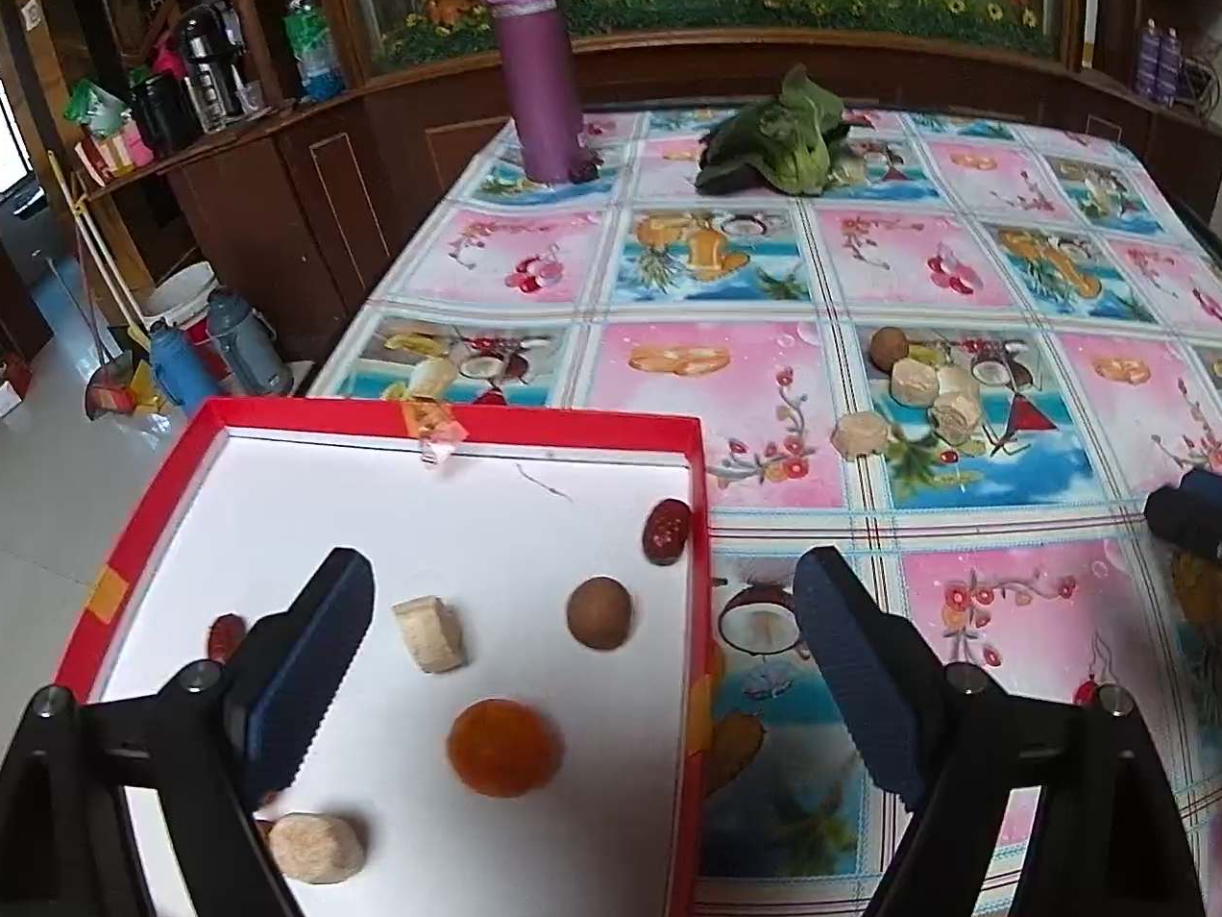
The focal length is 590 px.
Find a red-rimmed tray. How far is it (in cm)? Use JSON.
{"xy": [688, 438], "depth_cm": 24.6}
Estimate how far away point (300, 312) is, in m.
1.534
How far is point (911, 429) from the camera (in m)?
0.254
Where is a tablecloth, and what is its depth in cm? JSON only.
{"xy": [923, 246], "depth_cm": 36.2}
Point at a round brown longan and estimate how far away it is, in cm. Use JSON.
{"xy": [598, 611], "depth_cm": 19.1}
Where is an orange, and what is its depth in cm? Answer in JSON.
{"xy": [502, 747], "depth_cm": 15.1}
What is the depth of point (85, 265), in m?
1.455
